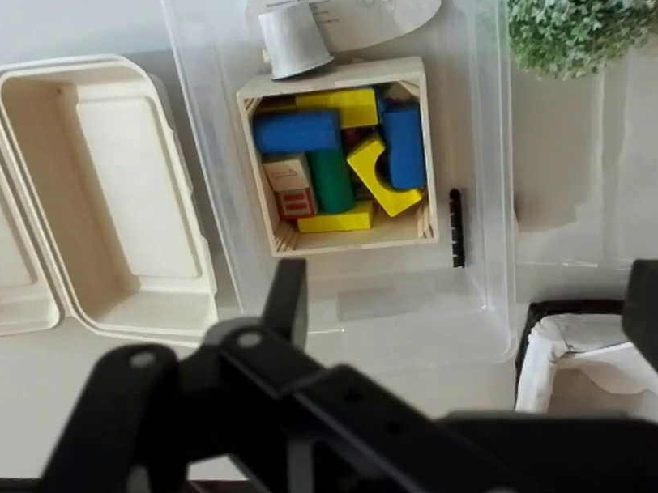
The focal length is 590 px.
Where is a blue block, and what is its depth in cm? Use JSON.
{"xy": [296, 131], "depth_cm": 43.2}
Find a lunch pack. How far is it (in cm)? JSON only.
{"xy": [133, 191], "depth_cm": 50.9}
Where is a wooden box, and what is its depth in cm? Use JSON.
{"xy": [356, 240], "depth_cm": 47.7}
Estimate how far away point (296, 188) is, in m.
0.468
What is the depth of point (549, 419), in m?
0.096
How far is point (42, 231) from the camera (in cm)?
50.1
